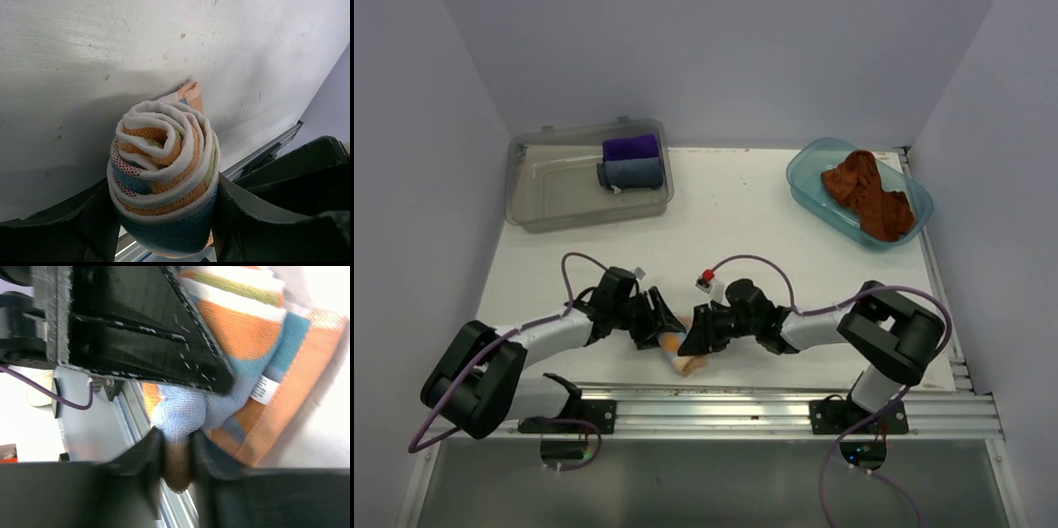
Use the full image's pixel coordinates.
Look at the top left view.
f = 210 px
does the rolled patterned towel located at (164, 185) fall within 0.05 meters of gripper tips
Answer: No.
